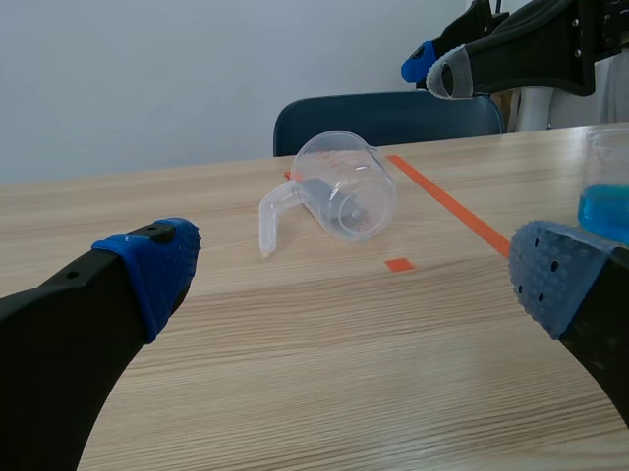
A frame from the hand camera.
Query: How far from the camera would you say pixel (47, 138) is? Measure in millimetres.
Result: 804 mm
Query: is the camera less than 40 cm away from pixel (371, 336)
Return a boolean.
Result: True
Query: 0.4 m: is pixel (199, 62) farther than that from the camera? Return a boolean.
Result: True
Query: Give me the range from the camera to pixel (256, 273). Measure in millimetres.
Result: 333 mm
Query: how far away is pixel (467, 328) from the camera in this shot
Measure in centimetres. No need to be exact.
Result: 26 cm
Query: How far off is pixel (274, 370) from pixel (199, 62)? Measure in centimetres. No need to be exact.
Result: 79 cm
